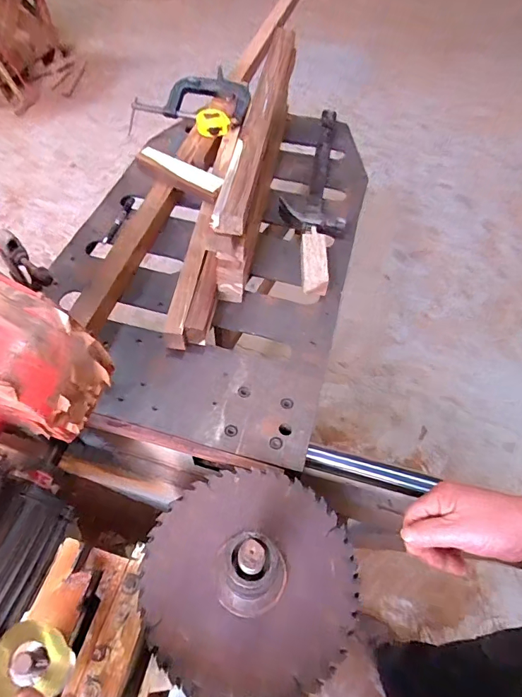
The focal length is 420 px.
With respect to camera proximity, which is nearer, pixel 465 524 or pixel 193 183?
pixel 465 524

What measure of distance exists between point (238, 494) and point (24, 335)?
0.962 ft

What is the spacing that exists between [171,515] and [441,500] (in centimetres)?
28.9

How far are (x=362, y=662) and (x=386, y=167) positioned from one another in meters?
2.07

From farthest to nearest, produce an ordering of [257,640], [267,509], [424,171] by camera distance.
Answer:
[424,171] → [267,509] → [257,640]

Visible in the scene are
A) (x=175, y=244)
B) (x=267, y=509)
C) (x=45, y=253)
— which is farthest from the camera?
(x=45, y=253)

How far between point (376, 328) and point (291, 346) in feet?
3.71

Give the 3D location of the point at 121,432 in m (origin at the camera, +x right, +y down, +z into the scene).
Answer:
(-0.194, 0.117, 0.568)

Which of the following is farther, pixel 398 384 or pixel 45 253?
pixel 45 253

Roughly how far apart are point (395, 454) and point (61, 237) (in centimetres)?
169.2

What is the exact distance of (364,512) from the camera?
27.89 inches

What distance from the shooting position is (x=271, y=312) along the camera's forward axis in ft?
2.31

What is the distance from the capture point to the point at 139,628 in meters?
0.42

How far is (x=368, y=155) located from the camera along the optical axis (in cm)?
214.1

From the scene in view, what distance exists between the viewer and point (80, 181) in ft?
7.20

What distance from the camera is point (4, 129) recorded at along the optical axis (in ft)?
7.62

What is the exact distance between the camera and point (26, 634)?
37.8 centimetres

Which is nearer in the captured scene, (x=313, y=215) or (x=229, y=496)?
(x=229, y=496)

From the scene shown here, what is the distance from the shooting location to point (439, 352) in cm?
164.8

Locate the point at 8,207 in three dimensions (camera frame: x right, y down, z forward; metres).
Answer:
(-1.234, -0.686, 2.045)

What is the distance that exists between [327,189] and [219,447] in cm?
59.7

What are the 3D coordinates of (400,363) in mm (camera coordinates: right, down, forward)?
(516, 59, 1580)

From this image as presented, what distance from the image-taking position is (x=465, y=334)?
1708mm
